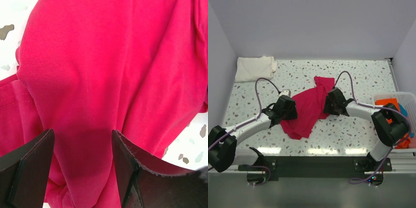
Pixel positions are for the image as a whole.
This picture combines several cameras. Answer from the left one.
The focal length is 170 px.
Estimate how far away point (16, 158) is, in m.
0.084
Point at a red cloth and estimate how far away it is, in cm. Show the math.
Pixel: (115, 65)
Edges: (33, 8), (176, 137)
Size in the image = sqrt((176 - 33)**2 + (137 - 8)**2) = 193 px
Actual size ~ 21.9 cm
Distance = focal length * actual size / size in the image = 170 * 21.9 / 193 = 19.3 cm
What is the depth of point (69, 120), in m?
0.161
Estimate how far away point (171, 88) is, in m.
0.196
